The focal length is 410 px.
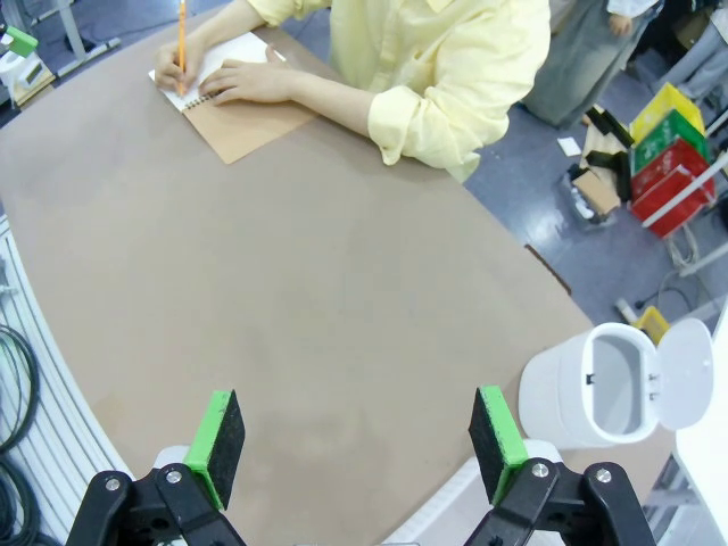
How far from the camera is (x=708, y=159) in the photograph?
164.6 cm

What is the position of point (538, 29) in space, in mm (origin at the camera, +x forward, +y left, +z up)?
(488, -253, 372)

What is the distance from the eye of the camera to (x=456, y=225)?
0.577m

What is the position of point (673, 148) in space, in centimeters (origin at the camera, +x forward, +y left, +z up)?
(160.7, -156.9, 68.6)

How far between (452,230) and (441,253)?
4.2cm

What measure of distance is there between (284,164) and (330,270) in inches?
6.93

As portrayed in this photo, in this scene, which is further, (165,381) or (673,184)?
(673,184)

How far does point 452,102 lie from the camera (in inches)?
21.32

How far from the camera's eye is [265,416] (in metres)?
0.439

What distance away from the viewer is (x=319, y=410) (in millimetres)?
452

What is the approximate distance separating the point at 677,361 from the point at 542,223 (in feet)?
5.019

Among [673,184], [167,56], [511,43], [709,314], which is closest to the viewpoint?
[511,43]

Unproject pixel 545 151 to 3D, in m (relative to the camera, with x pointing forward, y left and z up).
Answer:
(1.957, -0.943, 0.689)

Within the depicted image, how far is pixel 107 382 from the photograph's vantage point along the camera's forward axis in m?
0.416

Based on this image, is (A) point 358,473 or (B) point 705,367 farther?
(A) point 358,473

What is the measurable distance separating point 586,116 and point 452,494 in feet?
8.411

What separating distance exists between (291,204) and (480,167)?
4.889 ft

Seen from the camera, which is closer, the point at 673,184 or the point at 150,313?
the point at 150,313

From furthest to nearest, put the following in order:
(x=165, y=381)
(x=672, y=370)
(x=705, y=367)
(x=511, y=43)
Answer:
1. (x=511, y=43)
2. (x=165, y=381)
3. (x=672, y=370)
4. (x=705, y=367)

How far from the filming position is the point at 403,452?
44.8 cm

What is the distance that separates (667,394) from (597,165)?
2020mm

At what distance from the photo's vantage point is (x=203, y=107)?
1.915 ft

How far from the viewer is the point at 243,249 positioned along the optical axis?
509mm
